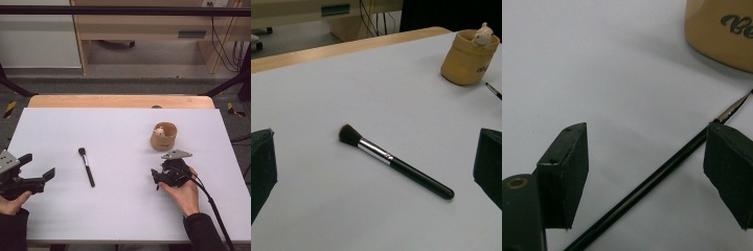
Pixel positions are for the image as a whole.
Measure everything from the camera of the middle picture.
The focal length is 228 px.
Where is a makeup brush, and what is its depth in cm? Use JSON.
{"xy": [396, 165], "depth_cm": 25.9}
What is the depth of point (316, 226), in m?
0.21
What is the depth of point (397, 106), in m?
0.36
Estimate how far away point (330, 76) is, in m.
0.41
